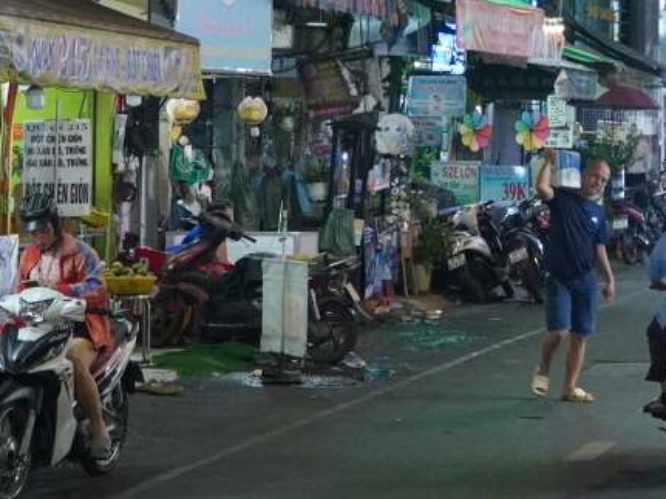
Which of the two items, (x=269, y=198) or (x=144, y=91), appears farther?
(x=269, y=198)

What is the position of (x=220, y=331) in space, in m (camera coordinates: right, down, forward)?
(-1.07, 0.78, 19.18)

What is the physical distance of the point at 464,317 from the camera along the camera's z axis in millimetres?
23292

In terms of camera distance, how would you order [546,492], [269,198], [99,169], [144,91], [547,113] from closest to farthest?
[546,492]
[144,91]
[99,169]
[269,198]
[547,113]

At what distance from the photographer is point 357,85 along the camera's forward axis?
26.3 metres

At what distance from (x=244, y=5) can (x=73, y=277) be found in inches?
381

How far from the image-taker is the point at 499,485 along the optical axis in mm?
11520

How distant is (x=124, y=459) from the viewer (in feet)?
42.4

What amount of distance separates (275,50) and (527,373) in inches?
339

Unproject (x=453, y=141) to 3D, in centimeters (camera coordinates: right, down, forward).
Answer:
(197, -177, 3247)

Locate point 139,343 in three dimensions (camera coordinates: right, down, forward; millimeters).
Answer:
(-1657, 808, 17409)

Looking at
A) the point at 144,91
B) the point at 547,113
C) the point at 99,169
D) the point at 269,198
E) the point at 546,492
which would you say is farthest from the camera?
the point at 547,113

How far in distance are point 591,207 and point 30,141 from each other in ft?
15.6

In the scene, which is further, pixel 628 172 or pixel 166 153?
pixel 628 172

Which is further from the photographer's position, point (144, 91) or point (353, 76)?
point (353, 76)

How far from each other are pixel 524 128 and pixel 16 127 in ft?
52.1

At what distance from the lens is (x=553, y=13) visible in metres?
40.1

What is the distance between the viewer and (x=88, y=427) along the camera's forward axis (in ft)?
39.2

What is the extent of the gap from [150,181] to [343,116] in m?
5.27

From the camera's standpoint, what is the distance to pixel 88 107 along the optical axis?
20.3 meters

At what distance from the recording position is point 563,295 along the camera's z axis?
15338 mm

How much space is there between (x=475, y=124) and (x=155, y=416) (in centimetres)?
1743

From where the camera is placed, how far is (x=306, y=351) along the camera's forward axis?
57.4 feet
